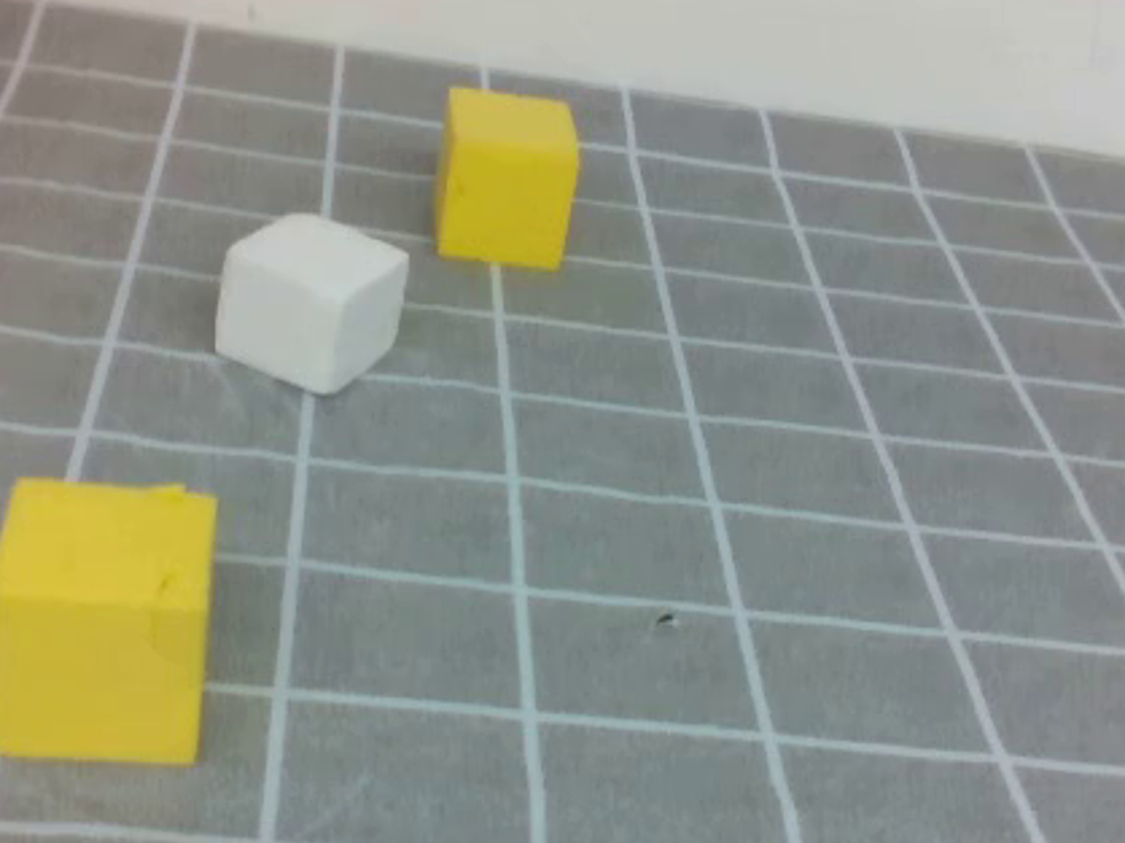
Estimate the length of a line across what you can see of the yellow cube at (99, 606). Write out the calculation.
Actual size ~ 4.8 cm
Edges: (91, 757), (106, 485)
Apparent size = sqrt((106 - 91)**2 + (757 - 485)**2) = 272 px
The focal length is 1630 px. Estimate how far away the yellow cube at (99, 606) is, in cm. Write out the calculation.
Distance from the camera = focal length * actual size / apparent size = 1630 * 4.8 / 272 = 28.8 cm
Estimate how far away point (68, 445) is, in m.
0.362
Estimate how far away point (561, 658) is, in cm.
33.5
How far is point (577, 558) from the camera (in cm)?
36.2
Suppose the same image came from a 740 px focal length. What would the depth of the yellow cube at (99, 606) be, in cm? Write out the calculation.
Distance from the camera = focal length * actual size / apparent size = 740 * 4.8 / 272 = 13.1 cm
